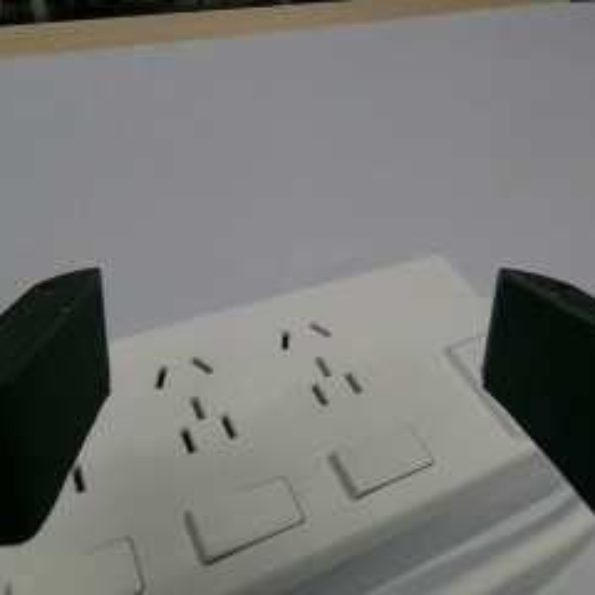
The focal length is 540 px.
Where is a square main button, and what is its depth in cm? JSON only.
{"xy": [246, 516], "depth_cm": 14.4}
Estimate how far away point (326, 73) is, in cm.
38.2
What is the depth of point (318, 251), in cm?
25.7
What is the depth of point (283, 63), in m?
0.385
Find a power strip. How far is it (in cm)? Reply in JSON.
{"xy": [301, 430], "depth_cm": 16.4}
